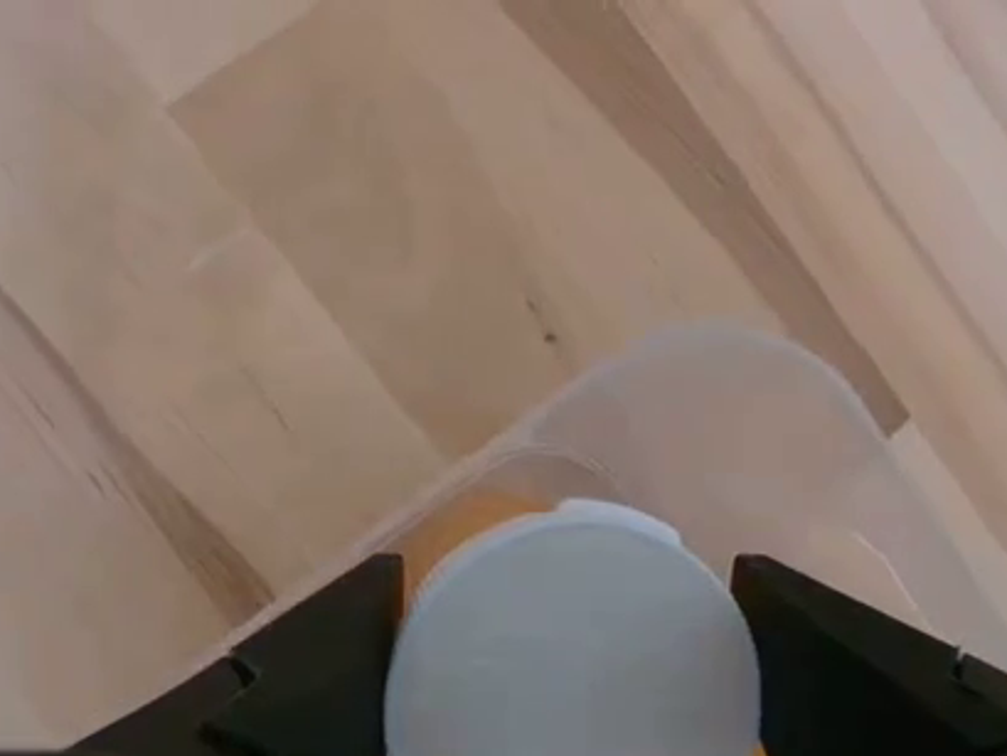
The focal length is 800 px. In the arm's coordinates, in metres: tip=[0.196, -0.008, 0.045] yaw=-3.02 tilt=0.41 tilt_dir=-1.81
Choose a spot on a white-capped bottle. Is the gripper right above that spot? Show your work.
White-capped bottle: pixel (574, 685)
Spot straight below the gripper: (578, 584)
Gap right in the picture ≈ -0.006 m
Gap up in the picture ≈ -0.007 m
Picture right, in the arm's axes = (cos(yaw), sin(yaw)) = (cos(-3.02), sin(-3.02)) = (-0.993, -0.121)
Picture up, in the arm's axes = (-sin(yaw), cos(yaw)) = (0.121, -0.993)
Move = gap right × picture right + gap up × picture up = -0.006 × (-0.993, -0.121) + (-0.007) × (0.121, -0.993) = (0.005, 0.008) m
New position = tip + move = (0.196, -0.008) + (0.005, 0.008) = (0.201, 0.000) m
Length of the move = √(0.005² + 0.008²) = 0.009 m
Lined up (within 0.02 m)? 0.009 < 0.02, so yes
